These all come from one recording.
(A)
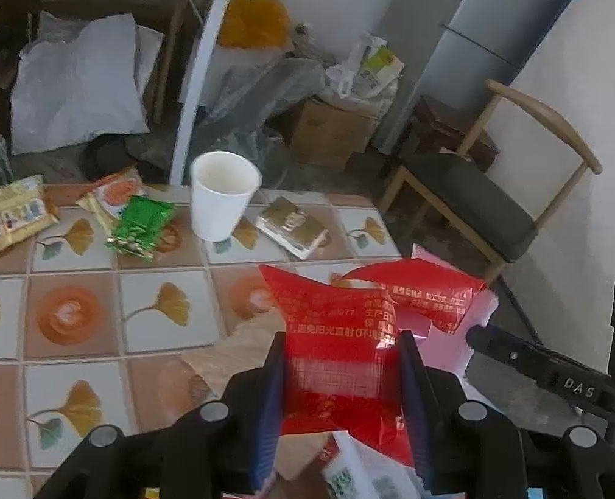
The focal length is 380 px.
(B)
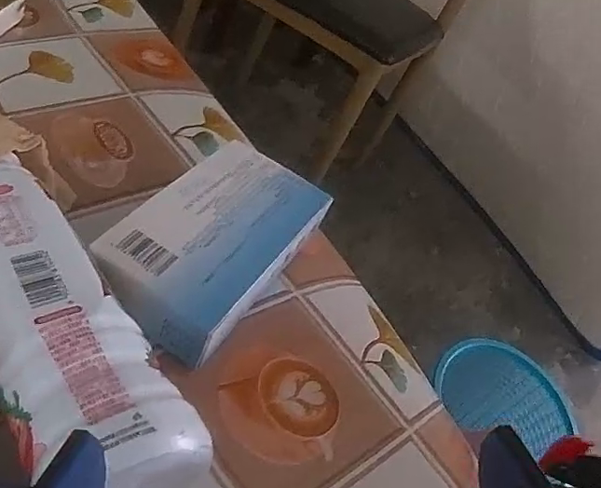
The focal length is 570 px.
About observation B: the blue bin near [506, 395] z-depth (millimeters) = 800
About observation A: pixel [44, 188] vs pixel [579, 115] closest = pixel [44, 188]
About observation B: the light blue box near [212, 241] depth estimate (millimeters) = 271
